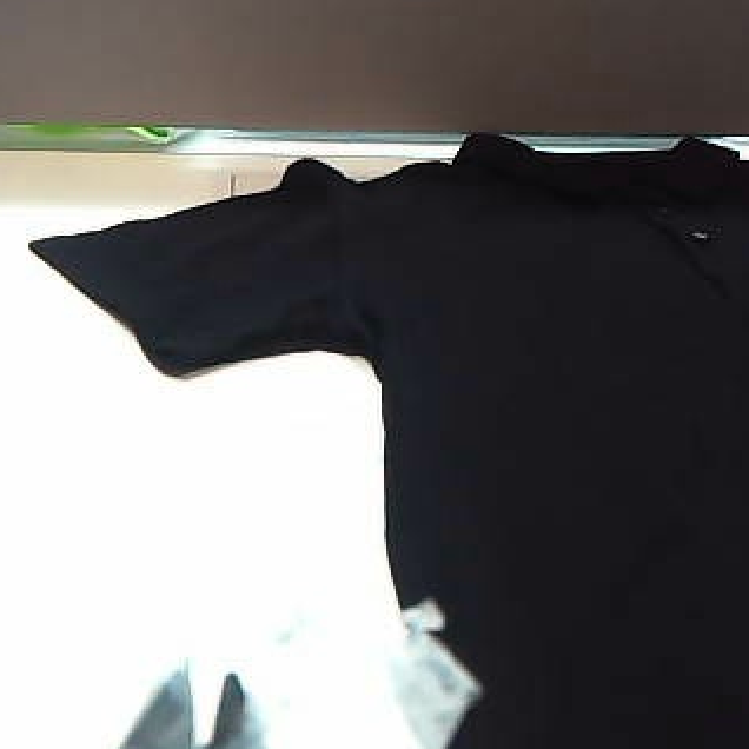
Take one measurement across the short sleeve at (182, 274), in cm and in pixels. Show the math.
Real size ≈ 14.5 cm
Edge pixels: (79, 287), (343, 255)
Size in the image = √((343 - 79)² + (287 - 255)²) = 266 px
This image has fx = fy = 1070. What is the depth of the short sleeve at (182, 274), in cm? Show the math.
Distance from the camera = focal length · real size / size in the image = 1070 · 14.5 / 266 = 58.3 cm
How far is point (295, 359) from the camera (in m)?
0.49
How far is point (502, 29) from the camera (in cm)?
71.8
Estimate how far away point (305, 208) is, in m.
0.66
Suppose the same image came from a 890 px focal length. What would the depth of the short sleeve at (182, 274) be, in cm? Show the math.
Distance from the camera = focal length · real size / size in the image = 890 · 14.5 / 266 = 48.5 cm
